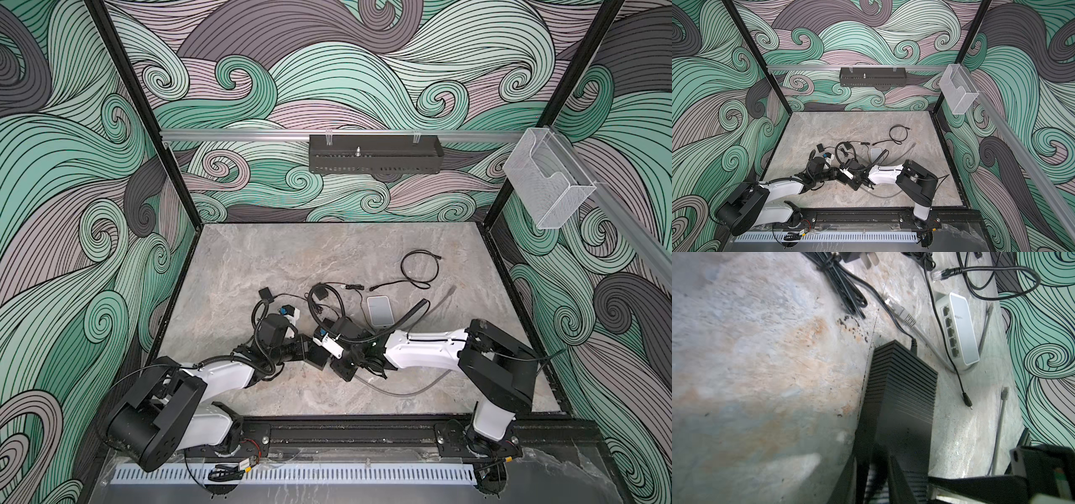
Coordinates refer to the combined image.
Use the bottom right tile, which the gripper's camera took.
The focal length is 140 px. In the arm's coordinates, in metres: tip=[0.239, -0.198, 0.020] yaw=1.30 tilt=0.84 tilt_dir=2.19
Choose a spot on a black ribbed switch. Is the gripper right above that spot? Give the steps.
Black ribbed switch: at (901, 394)
Spot straight below the gripper: (869, 463)
Error right in the image ≈ 0.026 m
Error up in the image ≈ 0.044 m
Image right, in the arm's axes = (cos(yaw), sin(yaw)) = (cos(1.30), sin(1.30)) = (0.267, 0.964)
Image up, in the arm's axes = (-sin(yaw), cos(yaw)) = (-0.964, 0.267)
Move = error right · image right + error up · image up = 0.026 · (0.267, 0.964) + 0.044 · (-0.964, 0.267) = (-0.035, 0.037) m
Goal = tip + move = (0.239, -0.198) + (-0.035, 0.037) = (0.204, -0.161) m
Length of the move = √((-0.035)² + 0.037²) = 0.051 m
Lined up (within 0.02 m)? 0.051 ≥ 0.02, so no
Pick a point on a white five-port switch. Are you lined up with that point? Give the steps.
White five-port switch: at (960, 330)
Spot straight below the gripper: (869, 463)
Error right in the image ≈ 0.163 m
Error up in the image ≈ 0.137 m
Image right, in the arm's axes = (cos(yaw), sin(yaw)) = (cos(1.30), sin(1.30)) = (0.267, 0.964)
Image up, in the arm's axes = (-sin(yaw), cos(yaw)) = (-0.964, 0.267)
Move = error right · image right + error up · image up = 0.163 · (0.267, 0.964) + 0.137 · (-0.964, 0.267) = (-0.089, 0.194) m
Goal = tip + move = (0.239, -0.198) + (-0.089, 0.194) = (0.150, -0.004) m
Length of the move = √((-0.089)² + 0.194²) = 0.213 m
Lined up (within 0.02 m)? 0.213 ≥ 0.02, so no
